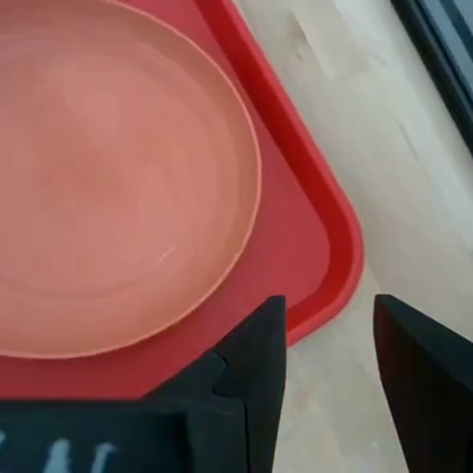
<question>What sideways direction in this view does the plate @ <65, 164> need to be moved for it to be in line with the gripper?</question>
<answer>right</answer>
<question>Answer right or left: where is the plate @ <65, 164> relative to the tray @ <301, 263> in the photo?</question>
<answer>left</answer>
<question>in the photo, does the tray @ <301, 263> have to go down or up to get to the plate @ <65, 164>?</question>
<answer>up</answer>
